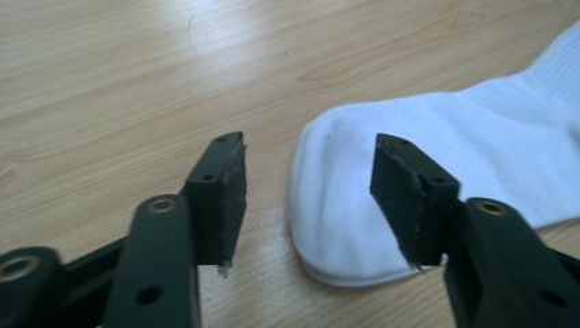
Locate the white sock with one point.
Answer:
(439, 156)

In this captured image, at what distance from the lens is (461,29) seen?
0.209 metres

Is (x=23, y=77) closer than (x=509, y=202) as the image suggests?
No

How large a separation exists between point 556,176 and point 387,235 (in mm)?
88

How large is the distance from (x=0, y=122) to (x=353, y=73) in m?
0.196

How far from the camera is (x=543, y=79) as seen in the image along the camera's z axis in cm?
16.9

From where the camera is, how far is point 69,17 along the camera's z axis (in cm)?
19.9

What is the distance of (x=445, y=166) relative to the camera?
143mm

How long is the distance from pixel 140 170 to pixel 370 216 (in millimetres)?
111

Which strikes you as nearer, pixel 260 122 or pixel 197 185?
pixel 197 185

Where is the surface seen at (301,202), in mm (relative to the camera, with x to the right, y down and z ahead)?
(5, 17, 129)

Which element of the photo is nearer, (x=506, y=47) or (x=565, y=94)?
(x=565, y=94)

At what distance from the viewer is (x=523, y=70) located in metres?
0.190

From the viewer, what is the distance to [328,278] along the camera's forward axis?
0.117m

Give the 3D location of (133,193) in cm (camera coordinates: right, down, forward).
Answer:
(-7.3, 1.4, 13.8)

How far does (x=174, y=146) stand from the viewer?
0.498 feet

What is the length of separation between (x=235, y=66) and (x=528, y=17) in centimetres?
21.9

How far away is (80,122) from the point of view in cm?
15.7
